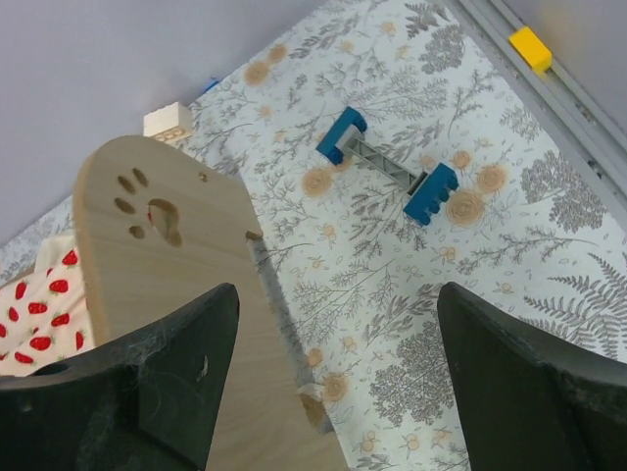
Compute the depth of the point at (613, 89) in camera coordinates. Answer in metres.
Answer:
I'd estimate 0.402 metres.
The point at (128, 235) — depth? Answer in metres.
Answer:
Roughly 0.320 metres.
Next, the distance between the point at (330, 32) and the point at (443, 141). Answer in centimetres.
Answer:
Approximately 23.1 centimetres.
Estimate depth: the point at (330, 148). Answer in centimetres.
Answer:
49.2 centimetres.
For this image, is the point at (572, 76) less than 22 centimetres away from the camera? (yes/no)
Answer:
No
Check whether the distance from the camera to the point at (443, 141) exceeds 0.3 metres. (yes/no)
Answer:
Yes
